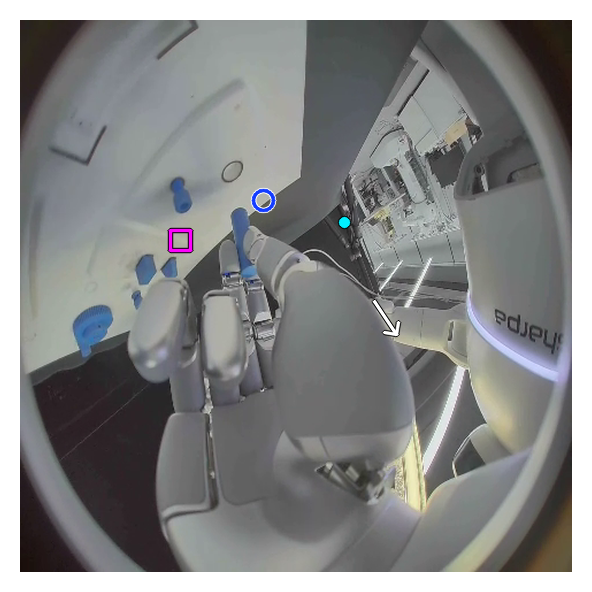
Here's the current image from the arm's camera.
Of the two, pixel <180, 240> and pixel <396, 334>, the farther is pixel <396, 334>.
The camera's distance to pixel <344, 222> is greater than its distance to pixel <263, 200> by 18.0 in.
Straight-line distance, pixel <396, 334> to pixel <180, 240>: 20.4 in.
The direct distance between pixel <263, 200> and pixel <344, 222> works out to 22.2 in.
